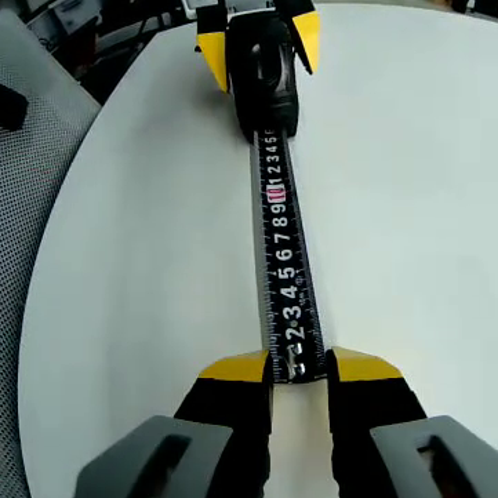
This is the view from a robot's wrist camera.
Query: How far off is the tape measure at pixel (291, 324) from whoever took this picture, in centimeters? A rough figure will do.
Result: 12 centimeters.
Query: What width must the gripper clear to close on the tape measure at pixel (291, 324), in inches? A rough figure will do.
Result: 1 inch.
